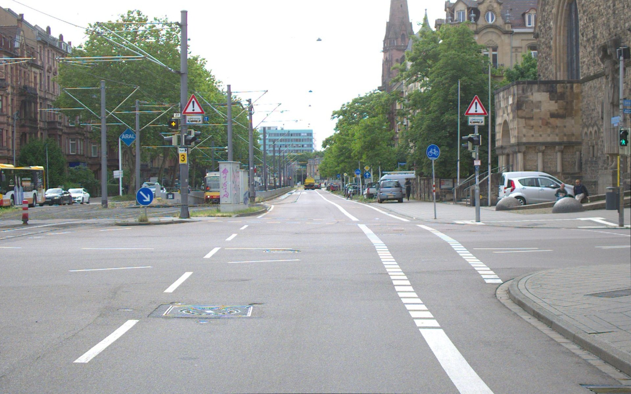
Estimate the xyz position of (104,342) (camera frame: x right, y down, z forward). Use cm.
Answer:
(-202, 144, 1086)

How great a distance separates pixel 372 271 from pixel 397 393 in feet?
33.5

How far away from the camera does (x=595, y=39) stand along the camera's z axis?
61.4m

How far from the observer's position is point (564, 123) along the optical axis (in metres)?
62.4

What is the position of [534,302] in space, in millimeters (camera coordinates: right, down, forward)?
(2750, 1348, 13989)

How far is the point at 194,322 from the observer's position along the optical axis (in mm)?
12582

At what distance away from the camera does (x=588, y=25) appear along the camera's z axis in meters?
66.0

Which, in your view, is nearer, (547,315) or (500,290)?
(547,315)

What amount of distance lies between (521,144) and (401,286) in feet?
161

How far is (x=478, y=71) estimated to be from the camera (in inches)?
3065

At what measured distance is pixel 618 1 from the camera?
185 feet

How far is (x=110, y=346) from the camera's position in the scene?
34.7 feet

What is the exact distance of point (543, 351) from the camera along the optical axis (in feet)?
35.1

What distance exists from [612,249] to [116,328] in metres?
14.7

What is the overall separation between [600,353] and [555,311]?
2499mm

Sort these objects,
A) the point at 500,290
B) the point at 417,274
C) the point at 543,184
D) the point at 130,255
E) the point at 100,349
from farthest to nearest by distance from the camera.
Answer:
the point at 543,184, the point at 130,255, the point at 417,274, the point at 500,290, the point at 100,349

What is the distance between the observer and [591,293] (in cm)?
1451

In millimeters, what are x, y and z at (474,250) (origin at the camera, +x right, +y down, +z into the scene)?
(3359, 1194, 23565)

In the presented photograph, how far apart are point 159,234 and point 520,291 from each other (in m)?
15.9

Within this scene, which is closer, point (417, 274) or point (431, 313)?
point (431, 313)

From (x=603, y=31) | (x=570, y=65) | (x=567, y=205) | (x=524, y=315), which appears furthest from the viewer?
(x=570, y=65)

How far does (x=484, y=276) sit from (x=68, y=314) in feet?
24.2

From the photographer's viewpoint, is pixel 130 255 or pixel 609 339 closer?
pixel 609 339
